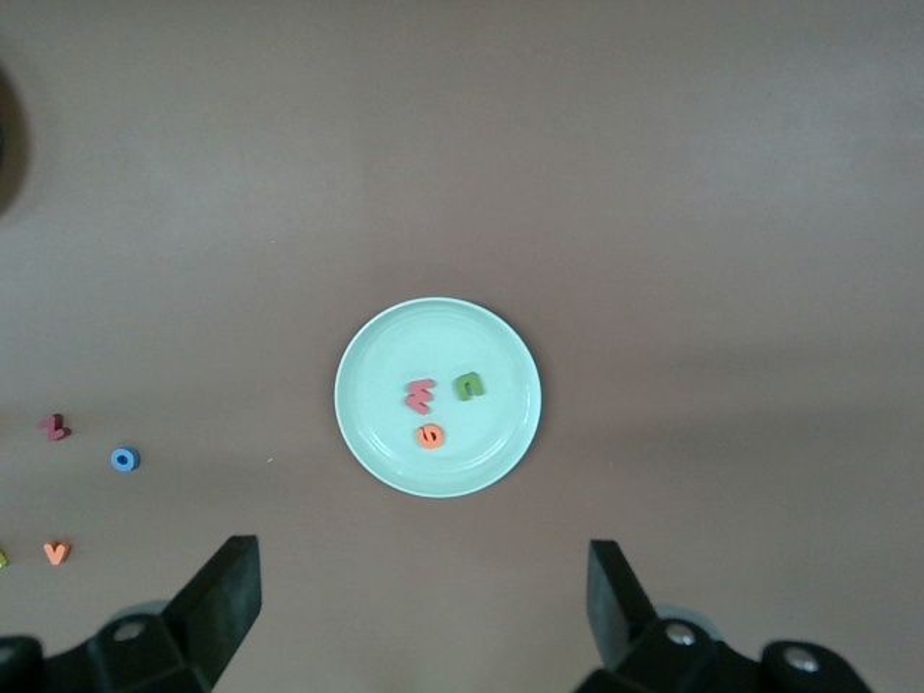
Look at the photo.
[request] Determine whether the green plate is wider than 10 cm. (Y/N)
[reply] Y
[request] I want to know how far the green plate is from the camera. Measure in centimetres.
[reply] around 55.7 cm
